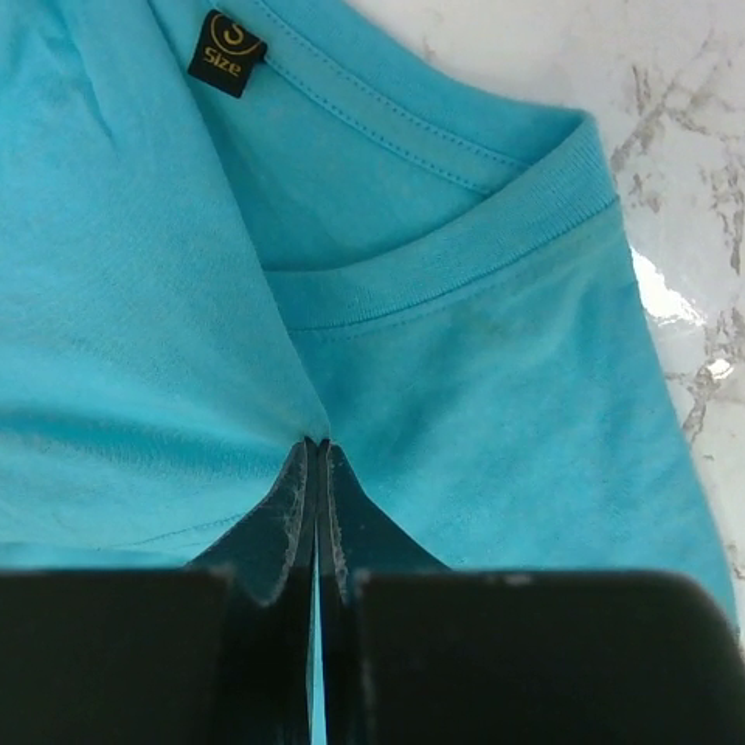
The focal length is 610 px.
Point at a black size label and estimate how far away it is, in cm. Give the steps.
Location: (227, 53)
Opposite edges: (199, 40), (252, 67)
Span in the image = sqrt((252 - 199)^2 + (67 - 40)^2) = 59 px
Physical span ≈ 1.4 cm
Depth = focal length * physical span / span in the image = 610 * 1.4 / 59 = 14.5 cm
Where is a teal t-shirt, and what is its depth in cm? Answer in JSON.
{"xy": [120, 278], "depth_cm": 16.8}
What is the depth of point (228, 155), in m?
0.16
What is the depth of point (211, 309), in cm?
16.4
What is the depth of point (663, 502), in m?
0.16
